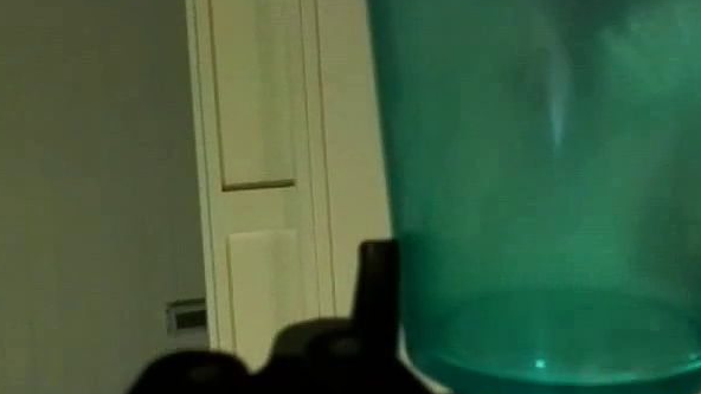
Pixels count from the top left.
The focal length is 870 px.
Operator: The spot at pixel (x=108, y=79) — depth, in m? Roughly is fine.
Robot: ~2.4 m
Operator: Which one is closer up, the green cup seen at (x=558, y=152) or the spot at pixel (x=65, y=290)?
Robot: the green cup seen at (x=558, y=152)
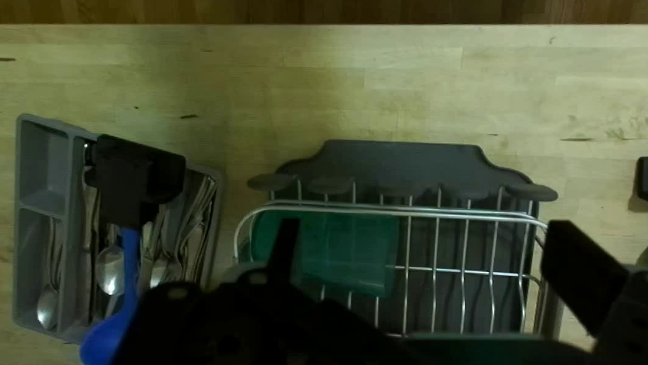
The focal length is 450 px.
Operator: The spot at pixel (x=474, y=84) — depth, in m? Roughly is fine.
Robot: ~0.5 m
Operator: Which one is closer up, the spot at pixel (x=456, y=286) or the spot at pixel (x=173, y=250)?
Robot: the spot at pixel (x=456, y=286)
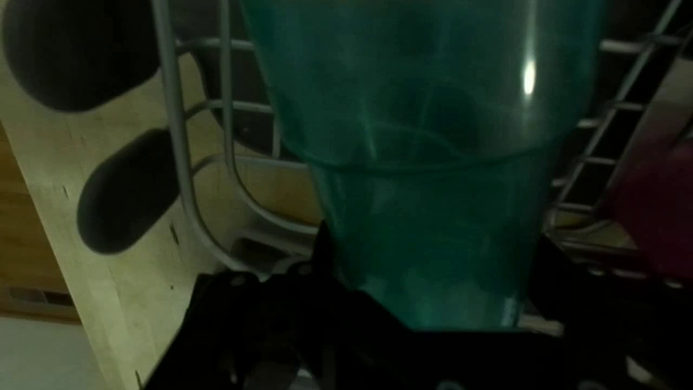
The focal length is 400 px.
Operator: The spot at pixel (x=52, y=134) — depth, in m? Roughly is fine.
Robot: ~0.3 m
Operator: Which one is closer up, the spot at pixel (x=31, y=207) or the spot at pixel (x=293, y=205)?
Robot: the spot at pixel (x=293, y=205)
